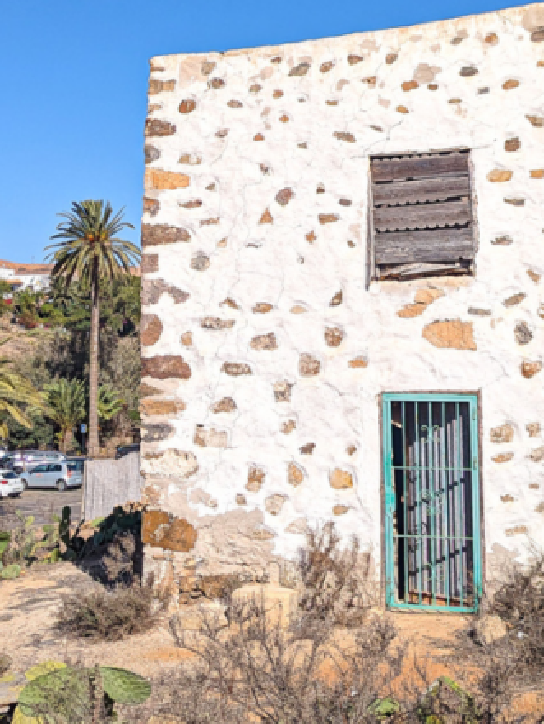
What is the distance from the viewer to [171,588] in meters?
7.54

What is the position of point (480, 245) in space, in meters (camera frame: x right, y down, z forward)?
(1.42, -0.81, 6.65)

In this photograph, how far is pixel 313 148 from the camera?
711 cm

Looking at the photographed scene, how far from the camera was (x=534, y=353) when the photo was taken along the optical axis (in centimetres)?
655

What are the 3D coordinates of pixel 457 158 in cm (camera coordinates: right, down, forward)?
(130, -143, 673)

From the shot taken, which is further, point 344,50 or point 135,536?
point 135,536

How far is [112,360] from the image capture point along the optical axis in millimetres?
39118

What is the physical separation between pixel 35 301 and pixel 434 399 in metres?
49.8

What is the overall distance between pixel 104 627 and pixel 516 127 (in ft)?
14.6

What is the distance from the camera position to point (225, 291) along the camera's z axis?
24.1 ft

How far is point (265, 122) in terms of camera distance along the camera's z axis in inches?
286

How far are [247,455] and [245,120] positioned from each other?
2504 millimetres

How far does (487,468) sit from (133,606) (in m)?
2.67

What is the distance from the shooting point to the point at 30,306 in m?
53.5

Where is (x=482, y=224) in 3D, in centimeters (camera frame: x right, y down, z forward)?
(144, -95, 665)

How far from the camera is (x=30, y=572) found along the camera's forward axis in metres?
10.0

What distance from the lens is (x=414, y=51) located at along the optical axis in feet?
22.3

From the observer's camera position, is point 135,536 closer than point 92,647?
No

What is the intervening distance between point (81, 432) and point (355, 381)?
31.5 m

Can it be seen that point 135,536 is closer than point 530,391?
No

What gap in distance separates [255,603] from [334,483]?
3.32 feet
